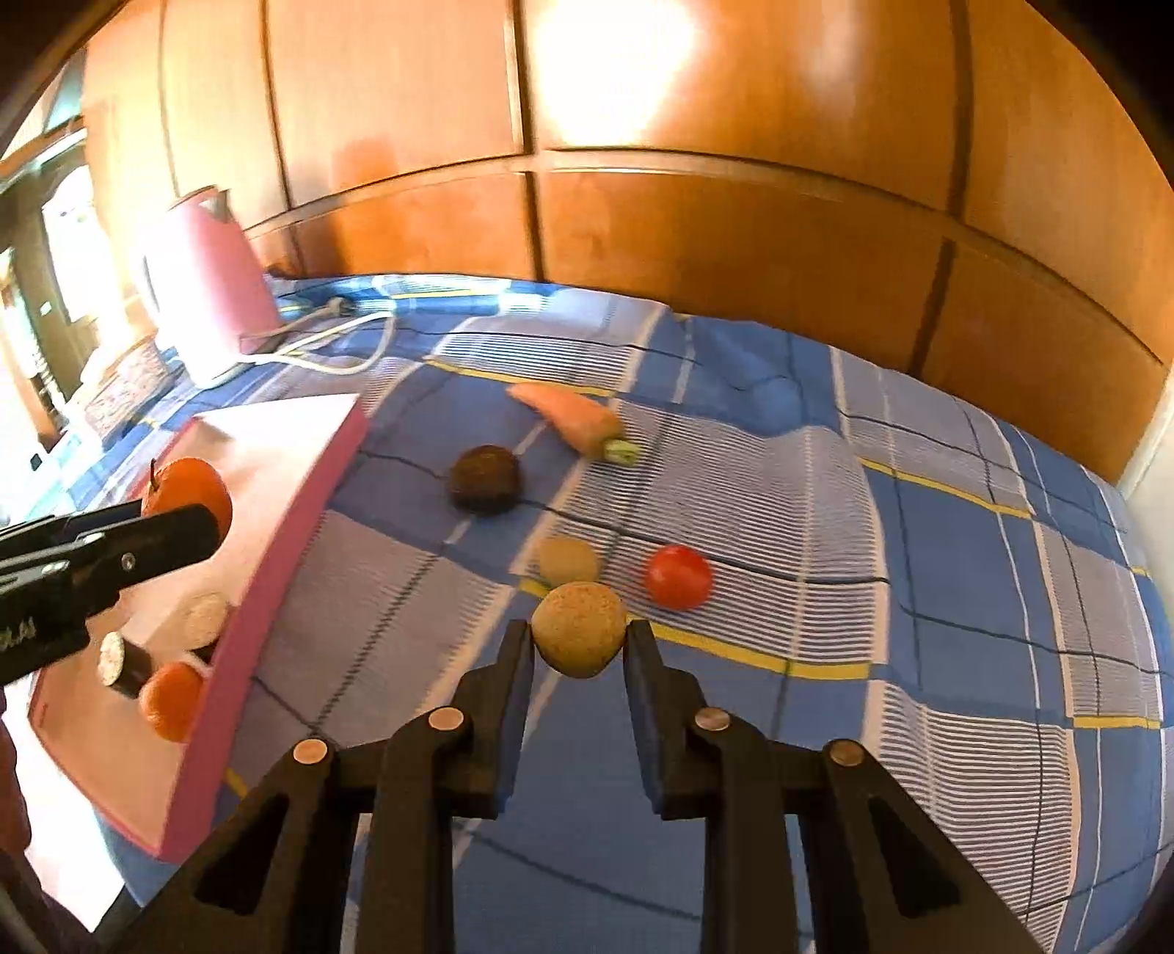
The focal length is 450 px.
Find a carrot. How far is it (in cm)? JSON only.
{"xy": [569, 414], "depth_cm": 26.0}
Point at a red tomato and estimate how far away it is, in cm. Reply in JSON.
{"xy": [679, 577], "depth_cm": 18.2}
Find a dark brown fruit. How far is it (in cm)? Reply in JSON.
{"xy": [486, 478], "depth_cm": 22.9}
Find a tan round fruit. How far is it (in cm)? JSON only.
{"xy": [580, 628], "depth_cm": 11.0}
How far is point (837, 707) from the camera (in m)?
0.147
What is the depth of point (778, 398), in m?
0.274
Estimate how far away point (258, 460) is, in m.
0.272
